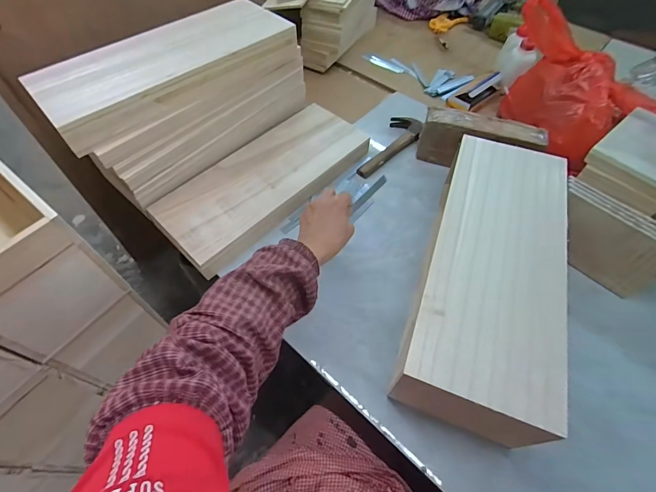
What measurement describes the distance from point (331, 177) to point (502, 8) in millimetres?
830

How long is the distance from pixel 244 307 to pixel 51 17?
0.660 metres

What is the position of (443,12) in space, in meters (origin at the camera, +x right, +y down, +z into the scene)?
(0.332, -0.673, 0.994)

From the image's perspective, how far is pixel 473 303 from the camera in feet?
1.375

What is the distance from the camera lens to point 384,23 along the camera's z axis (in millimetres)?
1006

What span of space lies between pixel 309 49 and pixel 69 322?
746 millimetres

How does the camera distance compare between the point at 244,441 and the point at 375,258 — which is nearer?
the point at 375,258

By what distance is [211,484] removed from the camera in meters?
0.230

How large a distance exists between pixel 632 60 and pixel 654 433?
26.39 inches

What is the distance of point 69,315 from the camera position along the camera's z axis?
40.9cm

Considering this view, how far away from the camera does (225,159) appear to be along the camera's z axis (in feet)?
2.112

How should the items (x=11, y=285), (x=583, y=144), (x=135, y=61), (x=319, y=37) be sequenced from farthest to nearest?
(x=319, y=37)
(x=583, y=144)
(x=135, y=61)
(x=11, y=285)

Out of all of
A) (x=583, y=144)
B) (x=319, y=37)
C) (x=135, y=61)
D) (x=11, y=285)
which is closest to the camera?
(x=11, y=285)

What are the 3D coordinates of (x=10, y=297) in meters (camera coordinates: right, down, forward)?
(-0.305, 0.049, 0.337)

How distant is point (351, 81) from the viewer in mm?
860

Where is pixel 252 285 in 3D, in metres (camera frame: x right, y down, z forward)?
(-0.078, 0.040, 0.367)

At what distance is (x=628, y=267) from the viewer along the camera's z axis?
1.725ft

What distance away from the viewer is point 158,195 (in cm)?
58.3

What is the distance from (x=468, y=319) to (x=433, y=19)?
3.068 ft

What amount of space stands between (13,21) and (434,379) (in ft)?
2.683

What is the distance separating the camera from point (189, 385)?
0.260m

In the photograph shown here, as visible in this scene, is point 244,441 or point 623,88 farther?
point 244,441

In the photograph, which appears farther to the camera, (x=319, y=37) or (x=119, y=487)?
(x=319, y=37)
